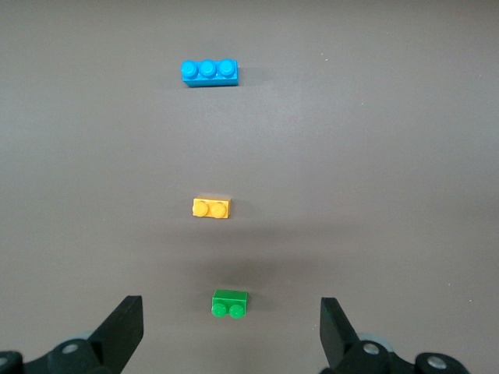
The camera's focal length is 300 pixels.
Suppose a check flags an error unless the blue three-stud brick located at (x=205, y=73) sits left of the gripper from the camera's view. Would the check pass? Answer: Yes.
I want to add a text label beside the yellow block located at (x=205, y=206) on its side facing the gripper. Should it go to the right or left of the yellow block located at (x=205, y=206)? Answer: Right.
